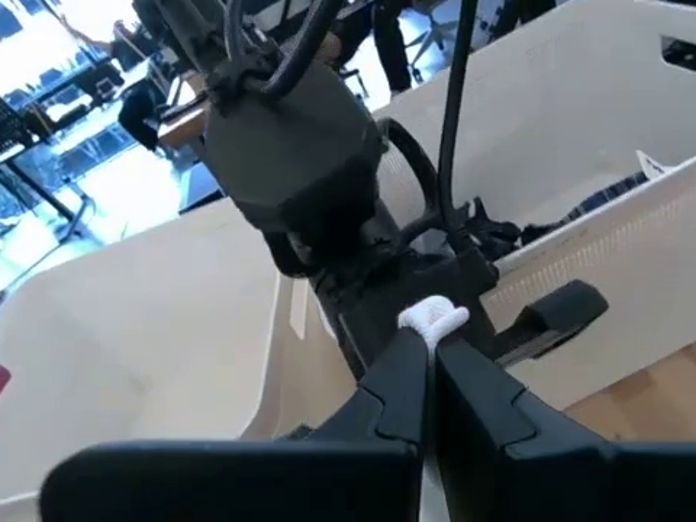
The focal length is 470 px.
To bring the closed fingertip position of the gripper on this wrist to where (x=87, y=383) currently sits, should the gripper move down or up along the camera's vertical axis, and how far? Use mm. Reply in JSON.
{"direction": "down", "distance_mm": 127}

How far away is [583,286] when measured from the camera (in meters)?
0.214

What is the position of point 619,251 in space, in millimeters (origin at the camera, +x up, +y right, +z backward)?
(6, 173, -285)

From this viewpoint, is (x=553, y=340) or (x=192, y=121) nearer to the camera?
(x=553, y=340)

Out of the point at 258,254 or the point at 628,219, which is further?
the point at 258,254

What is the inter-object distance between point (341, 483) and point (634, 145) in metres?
0.586

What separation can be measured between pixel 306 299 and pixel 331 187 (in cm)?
26.3

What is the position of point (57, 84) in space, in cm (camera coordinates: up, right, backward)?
(131.9, -216.9, -367.0)

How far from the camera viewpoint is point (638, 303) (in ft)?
1.074

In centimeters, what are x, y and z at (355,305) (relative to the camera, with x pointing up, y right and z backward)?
(-2.1, 0.4, -22.2)

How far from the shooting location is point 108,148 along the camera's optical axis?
393.4 cm

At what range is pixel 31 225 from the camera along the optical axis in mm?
3951

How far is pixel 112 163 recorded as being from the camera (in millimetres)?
3979

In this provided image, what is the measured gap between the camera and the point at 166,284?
549 millimetres

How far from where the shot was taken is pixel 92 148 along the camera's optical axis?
3.912 meters

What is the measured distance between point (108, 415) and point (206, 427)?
146 millimetres

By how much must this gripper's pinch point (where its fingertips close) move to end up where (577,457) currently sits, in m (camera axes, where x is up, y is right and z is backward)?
(0.004, 0.000, 0.072)

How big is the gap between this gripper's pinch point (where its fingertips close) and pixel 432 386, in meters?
0.023

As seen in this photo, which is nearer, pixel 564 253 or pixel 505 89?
pixel 564 253

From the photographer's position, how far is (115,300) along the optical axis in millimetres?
551

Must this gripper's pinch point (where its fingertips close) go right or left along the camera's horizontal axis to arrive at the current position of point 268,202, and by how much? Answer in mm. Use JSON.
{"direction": "left", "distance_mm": 47}

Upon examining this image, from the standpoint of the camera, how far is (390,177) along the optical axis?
495 mm

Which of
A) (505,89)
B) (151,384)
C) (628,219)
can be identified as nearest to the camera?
(628,219)

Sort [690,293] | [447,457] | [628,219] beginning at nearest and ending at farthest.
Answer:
1. [447,457]
2. [628,219]
3. [690,293]

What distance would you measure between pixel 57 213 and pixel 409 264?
429.9cm

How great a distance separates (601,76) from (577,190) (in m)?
0.139

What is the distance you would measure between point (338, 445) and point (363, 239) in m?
0.192
